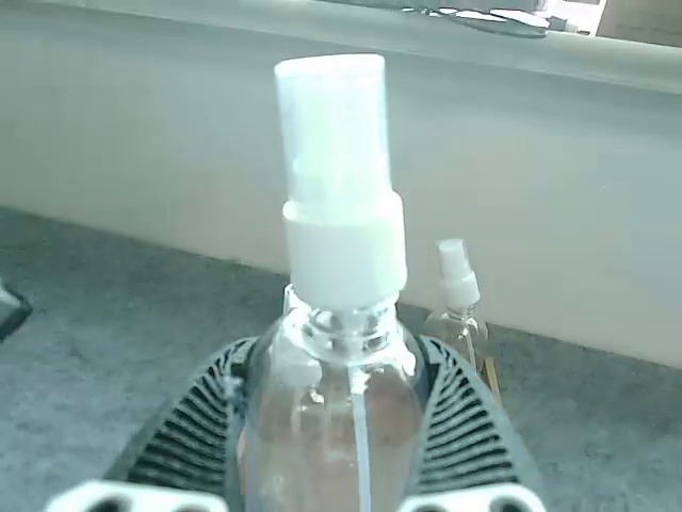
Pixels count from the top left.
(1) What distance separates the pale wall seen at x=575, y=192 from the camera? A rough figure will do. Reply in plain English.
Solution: Its depth is about 423 millimeters.
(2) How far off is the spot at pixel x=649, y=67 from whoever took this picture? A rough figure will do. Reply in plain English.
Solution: That's 353 millimeters.
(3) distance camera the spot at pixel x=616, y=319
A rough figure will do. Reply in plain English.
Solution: Looks like 457 millimeters.
